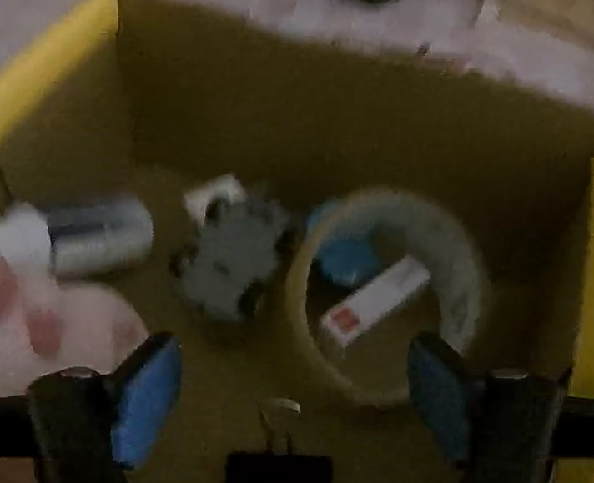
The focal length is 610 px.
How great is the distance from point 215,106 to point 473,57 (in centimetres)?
23.9

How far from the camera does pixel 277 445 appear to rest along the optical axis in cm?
25.8

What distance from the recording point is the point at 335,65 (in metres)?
0.253

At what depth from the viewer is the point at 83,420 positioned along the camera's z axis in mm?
81

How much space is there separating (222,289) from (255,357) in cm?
4.2

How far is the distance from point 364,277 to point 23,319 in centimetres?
15.2

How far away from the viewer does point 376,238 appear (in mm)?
283

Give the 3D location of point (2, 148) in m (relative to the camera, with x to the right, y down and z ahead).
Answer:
(-0.122, -0.037, 0.235)

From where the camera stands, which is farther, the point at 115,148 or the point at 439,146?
the point at 115,148

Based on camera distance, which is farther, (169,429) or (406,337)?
(406,337)

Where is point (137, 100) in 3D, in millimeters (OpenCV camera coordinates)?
(-85, -74, 319)

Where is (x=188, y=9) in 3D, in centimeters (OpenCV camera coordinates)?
(-4.8, -10.2, 26.0)

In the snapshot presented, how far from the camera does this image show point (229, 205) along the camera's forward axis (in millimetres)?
278

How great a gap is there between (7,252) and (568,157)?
0.752 feet

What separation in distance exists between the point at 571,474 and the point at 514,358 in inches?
5.87

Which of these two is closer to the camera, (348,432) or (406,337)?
(348,432)

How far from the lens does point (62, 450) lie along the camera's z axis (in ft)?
0.236

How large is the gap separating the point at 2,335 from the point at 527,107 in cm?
21.0

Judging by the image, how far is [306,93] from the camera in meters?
0.269

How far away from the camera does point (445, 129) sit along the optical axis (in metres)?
0.256

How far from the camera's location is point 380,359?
0.921 feet

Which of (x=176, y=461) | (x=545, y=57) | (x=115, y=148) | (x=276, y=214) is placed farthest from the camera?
(x=545, y=57)

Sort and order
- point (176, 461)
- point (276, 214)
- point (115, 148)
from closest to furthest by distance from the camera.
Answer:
point (176, 461), point (276, 214), point (115, 148)
